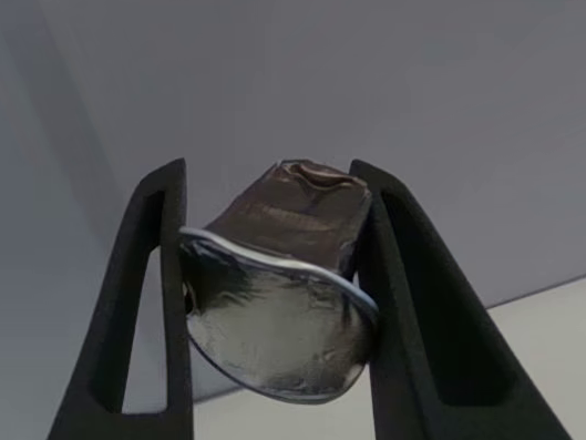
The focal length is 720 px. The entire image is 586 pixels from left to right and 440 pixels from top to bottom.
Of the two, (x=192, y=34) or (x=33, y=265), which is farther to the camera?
(x=33, y=265)

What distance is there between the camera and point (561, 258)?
51.5cm

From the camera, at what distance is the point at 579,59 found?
390mm

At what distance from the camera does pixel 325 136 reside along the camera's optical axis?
14.54 inches

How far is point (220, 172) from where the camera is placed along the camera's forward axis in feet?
1.187

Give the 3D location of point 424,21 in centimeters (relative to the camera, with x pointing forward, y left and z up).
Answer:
(34.0, -6.0, 9.2)

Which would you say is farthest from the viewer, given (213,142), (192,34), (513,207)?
(513,207)

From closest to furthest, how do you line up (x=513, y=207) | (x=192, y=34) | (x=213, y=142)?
1. (x=192, y=34)
2. (x=213, y=142)
3. (x=513, y=207)

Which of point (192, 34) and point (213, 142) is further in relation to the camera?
point (213, 142)

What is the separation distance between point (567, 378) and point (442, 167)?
0.181 meters

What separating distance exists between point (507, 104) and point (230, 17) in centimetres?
17.0

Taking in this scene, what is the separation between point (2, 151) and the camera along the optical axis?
31.3 cm

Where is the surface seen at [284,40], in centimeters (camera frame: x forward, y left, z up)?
(32.2, 0.5, 8.0)

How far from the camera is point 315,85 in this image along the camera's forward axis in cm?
34.5

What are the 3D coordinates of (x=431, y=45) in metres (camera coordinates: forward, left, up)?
(0.351, -0.065, 0.084)

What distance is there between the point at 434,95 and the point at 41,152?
0.198 m

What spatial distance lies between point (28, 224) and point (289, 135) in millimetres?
138

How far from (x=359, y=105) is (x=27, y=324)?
221mm

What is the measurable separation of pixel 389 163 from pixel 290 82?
8.5cm

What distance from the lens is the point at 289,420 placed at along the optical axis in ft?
1.597

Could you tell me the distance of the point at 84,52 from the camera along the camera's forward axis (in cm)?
29.4

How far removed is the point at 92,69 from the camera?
301 mm
